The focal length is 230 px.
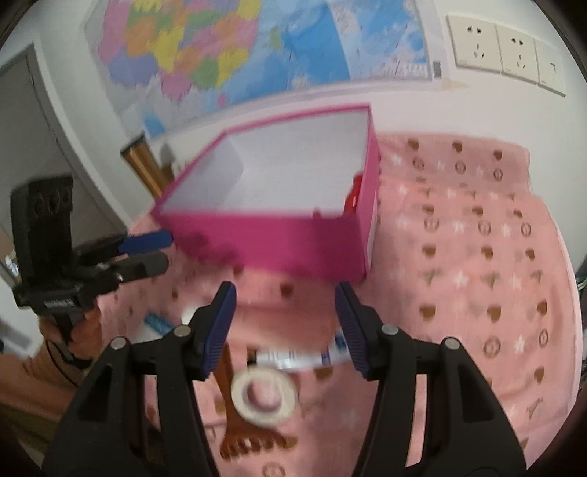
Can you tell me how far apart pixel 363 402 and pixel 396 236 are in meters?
0.189

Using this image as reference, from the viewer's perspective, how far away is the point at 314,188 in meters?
0.360

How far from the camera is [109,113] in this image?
0.583m

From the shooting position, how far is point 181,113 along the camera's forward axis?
48.1 centimetres

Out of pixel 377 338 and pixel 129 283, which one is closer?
pixel 377 338

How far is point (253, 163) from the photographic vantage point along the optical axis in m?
0.465

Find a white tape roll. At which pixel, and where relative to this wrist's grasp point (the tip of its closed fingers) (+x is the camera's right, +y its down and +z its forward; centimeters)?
(264, 396), offset (-2.0, 11.9, 3.9)

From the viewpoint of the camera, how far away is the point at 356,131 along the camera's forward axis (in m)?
0.329

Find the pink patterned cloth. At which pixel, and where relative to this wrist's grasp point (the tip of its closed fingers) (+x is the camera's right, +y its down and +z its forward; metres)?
(477, 257), offset (0.216, -0.006, 0.055)

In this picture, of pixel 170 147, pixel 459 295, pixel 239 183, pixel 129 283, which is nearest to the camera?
pixel 459 295

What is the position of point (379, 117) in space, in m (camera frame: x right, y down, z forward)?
(0.159, -0.189, 0.320)

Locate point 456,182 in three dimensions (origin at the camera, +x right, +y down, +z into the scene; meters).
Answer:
(0.280, -0.078, 0.283)

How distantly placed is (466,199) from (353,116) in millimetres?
215

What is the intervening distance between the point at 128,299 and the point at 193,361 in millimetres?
365

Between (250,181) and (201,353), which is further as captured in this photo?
(250,181)

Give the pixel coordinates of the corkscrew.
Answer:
(354,195)

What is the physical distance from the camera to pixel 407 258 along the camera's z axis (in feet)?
0.736

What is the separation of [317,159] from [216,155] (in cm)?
19.4

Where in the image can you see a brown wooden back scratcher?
(239, 422)

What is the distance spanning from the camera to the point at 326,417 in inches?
5.50

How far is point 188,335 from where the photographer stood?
0.239 feet
